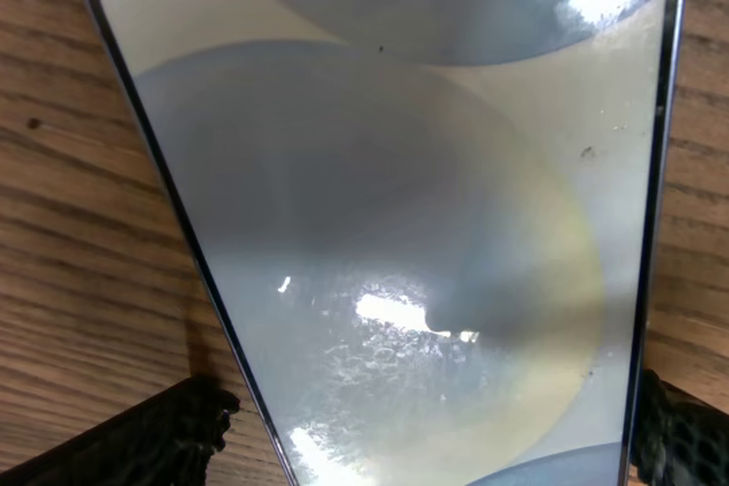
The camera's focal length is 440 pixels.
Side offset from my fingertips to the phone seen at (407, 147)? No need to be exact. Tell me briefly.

Around 2 mm left.

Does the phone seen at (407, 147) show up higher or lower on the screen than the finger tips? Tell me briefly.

In the picture, the phone seen at (407, 147) appears higher than the finger tips.

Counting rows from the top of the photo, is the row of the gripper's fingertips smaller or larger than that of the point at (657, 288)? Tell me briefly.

The row number is larger for the gripper's fingertips.

